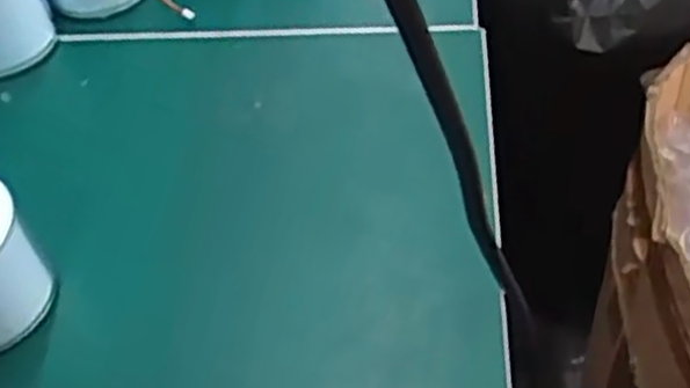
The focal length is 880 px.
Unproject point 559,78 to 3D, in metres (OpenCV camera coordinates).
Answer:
(0.201, -0.109, 0.805)

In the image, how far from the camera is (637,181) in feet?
2.435

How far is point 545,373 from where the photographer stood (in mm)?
1133

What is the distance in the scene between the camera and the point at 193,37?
491 millimetres

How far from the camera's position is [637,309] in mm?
735

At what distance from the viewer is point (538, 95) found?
831 millimetres

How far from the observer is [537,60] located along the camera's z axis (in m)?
0.784

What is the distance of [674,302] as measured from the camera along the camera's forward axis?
640 mm

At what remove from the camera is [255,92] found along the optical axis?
462mm

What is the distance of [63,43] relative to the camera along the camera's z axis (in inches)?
19.88
